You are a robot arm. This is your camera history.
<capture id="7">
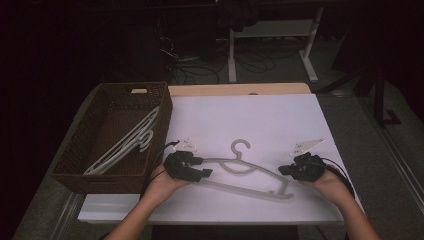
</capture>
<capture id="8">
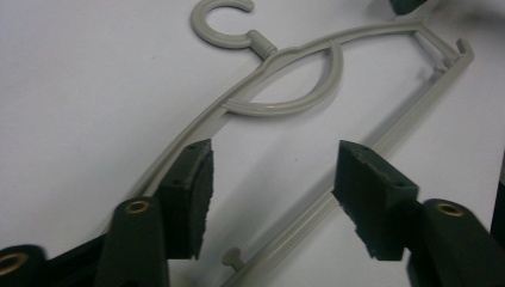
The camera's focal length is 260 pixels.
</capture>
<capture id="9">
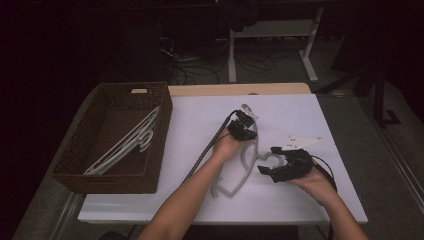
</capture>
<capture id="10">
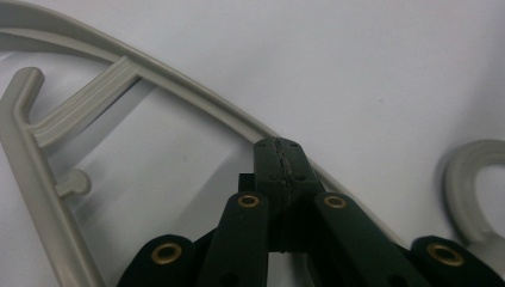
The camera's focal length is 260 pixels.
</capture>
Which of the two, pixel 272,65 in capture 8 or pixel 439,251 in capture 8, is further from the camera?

pixel 272,65 in capture 8

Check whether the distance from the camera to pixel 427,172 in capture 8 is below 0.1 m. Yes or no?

no

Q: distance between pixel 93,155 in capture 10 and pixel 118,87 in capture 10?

0.033 m

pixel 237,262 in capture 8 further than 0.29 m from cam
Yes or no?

no

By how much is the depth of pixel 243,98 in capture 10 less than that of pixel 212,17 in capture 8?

0.091 m

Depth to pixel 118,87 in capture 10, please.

0.122 m

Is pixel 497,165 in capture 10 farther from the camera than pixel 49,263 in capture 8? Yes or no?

yes

